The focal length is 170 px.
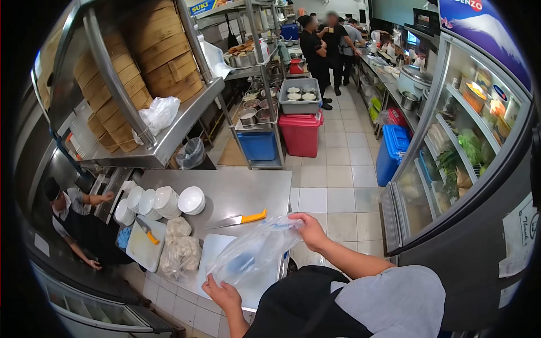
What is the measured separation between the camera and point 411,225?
93.0cm

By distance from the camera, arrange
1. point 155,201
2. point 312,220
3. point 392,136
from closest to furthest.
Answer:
point 312,220
point 155,201
point 392,136

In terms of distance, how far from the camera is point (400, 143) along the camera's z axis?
1310 mm

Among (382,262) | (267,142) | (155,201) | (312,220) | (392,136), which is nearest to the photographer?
(382,262)

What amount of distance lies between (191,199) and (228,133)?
1957 mm

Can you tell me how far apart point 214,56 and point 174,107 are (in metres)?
0.998

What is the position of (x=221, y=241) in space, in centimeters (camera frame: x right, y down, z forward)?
(-29.4, 37.7, 79.0)

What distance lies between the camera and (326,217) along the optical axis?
1639 millimetres

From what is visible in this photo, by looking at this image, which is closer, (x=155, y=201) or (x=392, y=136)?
(x=155, y=201)

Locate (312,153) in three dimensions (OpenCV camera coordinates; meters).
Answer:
(0.394, -0.166, 2.055)

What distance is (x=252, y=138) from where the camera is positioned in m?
1.732

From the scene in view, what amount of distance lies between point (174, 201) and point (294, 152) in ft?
4.919

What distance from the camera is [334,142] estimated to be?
7.154ft

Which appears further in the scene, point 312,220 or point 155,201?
point 155,201

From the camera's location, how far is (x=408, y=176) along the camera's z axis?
1.085 m

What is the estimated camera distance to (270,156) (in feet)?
6.268

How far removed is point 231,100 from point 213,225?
2746 mm

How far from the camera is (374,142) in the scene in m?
2.101

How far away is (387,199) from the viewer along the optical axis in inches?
50.93

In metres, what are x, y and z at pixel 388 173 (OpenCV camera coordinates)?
(1.072, 0.061, 1.468)

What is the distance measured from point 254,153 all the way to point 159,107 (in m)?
1.575

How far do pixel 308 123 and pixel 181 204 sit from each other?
1.377m

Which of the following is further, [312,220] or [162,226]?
[162,226]
